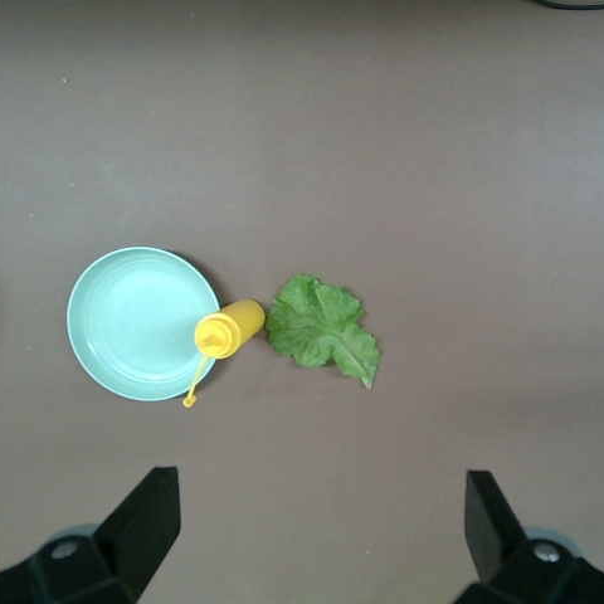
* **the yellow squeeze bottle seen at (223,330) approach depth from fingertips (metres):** 0.324
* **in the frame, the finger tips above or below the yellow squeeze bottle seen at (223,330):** below
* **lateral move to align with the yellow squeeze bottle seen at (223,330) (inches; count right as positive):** -4.8
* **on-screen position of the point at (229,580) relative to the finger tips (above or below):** below
